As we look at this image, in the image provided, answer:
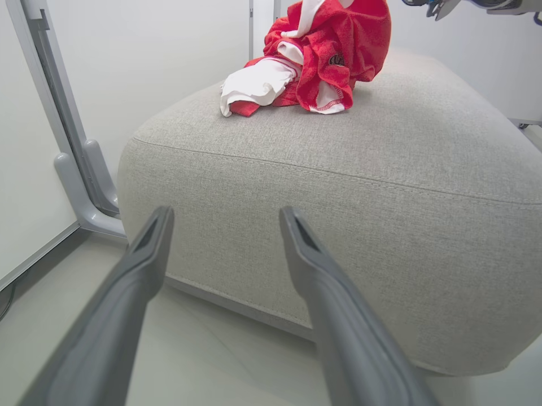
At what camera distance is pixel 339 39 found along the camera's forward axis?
350 mm

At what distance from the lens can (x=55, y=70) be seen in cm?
47.3

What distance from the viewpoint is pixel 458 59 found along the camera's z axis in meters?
1.022

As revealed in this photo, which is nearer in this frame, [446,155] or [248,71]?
[446,155]

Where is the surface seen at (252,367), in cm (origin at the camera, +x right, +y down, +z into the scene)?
(-3.0, 26.8, 45.1)

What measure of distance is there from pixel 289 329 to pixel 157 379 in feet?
0.740

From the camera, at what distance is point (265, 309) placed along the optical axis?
0.396 meters

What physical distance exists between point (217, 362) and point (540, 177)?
47.7 cm

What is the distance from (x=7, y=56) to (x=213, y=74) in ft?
2.491

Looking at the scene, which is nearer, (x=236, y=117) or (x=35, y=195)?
(x=236, y=117)

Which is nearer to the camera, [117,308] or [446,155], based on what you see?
[117,308]

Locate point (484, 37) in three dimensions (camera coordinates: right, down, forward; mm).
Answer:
(716, -558, 966)

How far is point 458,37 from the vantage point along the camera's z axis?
0.988 m

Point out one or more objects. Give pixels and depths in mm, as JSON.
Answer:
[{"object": "red-and-white clothing", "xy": [326, 51], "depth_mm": 337}, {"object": "grey seat", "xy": [354, 186], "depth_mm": 284}]

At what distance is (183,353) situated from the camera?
457mm

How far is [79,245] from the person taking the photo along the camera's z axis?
0.640 metres

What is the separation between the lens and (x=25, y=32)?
0.407 meters

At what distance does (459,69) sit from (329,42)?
0.962m
